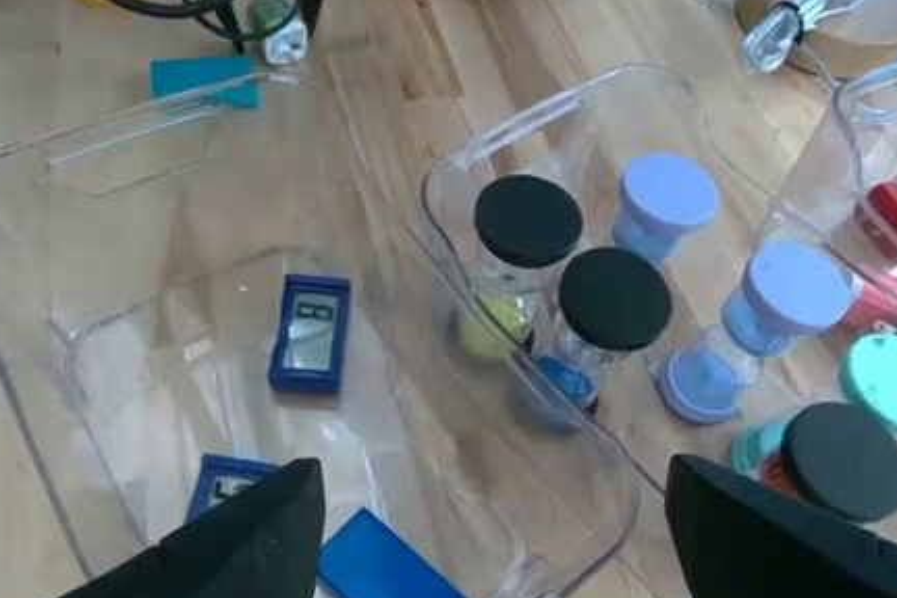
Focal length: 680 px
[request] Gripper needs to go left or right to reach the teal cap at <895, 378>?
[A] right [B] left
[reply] [A] right
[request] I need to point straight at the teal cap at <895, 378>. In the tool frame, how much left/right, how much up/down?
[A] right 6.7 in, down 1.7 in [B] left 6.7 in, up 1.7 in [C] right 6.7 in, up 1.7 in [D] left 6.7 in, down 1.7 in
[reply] [A] right 6.7 in, down 1.7 in
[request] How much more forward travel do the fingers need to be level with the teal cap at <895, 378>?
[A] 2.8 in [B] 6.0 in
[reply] [B] 6.0 in
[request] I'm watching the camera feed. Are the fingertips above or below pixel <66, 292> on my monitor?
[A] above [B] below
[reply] [B] below
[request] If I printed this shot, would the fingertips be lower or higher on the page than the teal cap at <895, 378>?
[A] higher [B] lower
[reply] [B] lower
